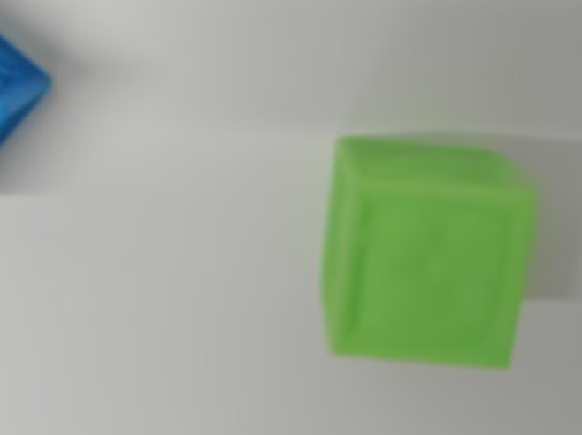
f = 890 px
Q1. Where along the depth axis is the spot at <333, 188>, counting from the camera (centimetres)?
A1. 29.0

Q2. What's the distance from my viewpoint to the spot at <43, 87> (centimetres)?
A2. 28.2

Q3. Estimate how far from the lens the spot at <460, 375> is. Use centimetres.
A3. 32.3

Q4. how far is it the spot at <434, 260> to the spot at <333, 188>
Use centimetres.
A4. 4.9

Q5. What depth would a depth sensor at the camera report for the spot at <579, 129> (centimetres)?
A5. 29.8

